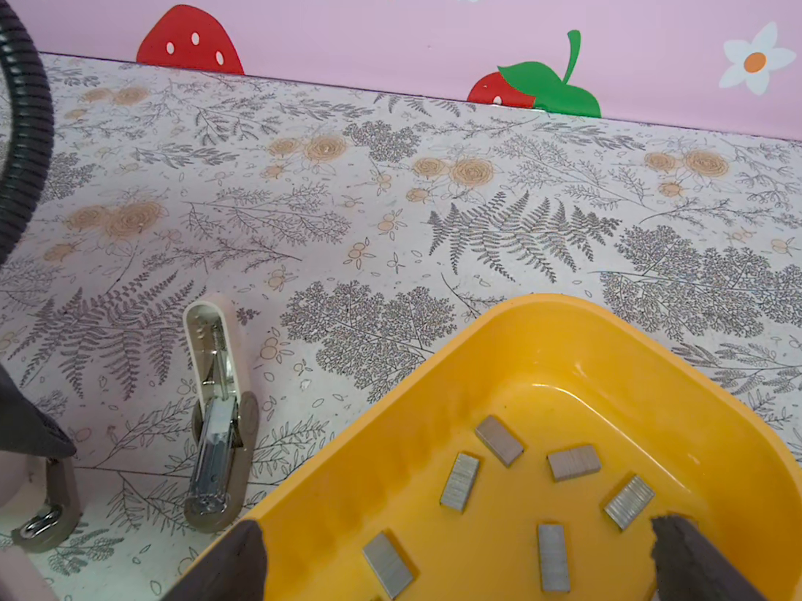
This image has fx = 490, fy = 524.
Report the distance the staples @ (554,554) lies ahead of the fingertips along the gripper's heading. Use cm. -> 9.0 cm
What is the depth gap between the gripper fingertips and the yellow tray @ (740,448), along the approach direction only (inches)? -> 4.0 in
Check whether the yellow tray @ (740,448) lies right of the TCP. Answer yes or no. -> Yes
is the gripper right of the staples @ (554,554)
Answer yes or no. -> No
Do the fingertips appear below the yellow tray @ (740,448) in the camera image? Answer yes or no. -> Yes
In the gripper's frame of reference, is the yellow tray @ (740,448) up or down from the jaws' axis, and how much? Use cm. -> 8.1 cm down
